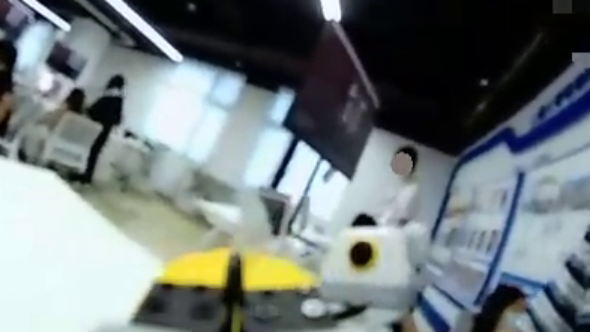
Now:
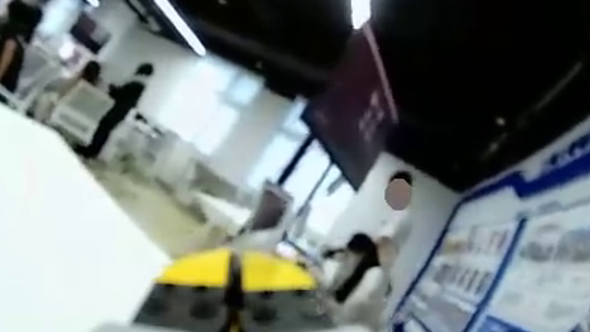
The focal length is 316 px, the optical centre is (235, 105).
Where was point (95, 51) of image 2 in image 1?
[74, 77]
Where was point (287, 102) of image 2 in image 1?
[271, 94]
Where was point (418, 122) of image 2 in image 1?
[403, 95]
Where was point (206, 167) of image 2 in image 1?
[202, 173]
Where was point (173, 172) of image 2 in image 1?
[170, 182]
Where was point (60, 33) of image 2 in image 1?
[36, 64]
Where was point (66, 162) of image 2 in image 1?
[67, 201]
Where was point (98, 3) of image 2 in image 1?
[69, 27]
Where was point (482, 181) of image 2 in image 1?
[475, 141]
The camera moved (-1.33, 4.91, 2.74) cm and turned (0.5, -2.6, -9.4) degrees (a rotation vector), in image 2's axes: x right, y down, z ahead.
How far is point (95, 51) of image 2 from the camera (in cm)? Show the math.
Same point in image 1: (74, 77)
Lens distortion: too large to triangulate
Depth by eye ≈ 345.0 cm
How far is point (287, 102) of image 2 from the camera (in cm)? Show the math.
Same point in image 1: (271, 94)
Lens distortion: small
Corrected for the turn = (271, 94) rotated by (-0.5, 2.6, 9.4) degrees = (287, 104)
Shift in y = 104 - 102 = 2 px, too small to triangulate
Depth by eye ≈ 490.4 cm
